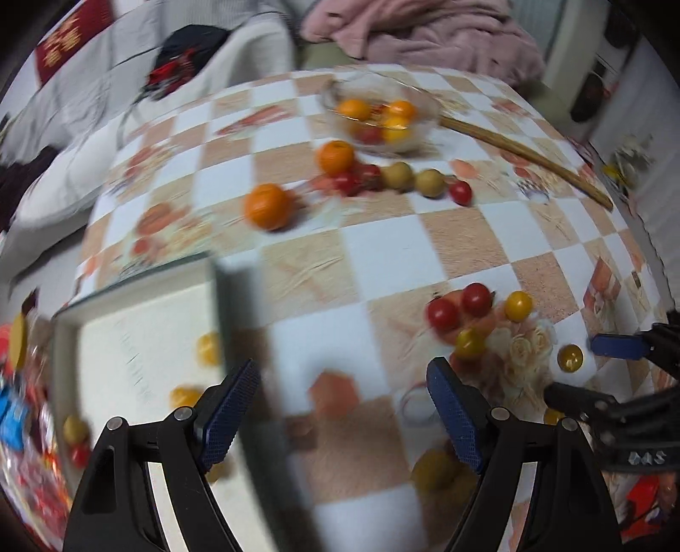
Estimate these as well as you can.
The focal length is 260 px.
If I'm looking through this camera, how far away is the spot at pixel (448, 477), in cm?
12
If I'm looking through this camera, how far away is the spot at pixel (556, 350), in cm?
16
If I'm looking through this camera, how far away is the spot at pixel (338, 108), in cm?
24
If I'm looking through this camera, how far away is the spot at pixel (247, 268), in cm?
19
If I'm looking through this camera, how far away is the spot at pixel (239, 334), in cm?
17
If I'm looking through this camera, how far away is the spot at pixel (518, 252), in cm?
20
